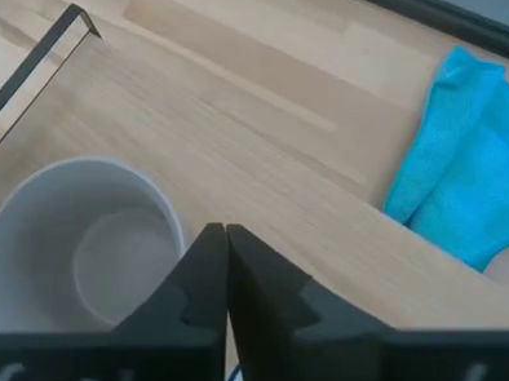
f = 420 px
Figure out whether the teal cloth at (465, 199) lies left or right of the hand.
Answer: Pretty sure it's right.
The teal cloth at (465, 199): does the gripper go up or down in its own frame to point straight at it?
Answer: Shift down.
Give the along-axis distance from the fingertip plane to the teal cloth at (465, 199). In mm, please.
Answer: The teal cloth at (465, 199): 247 mm.
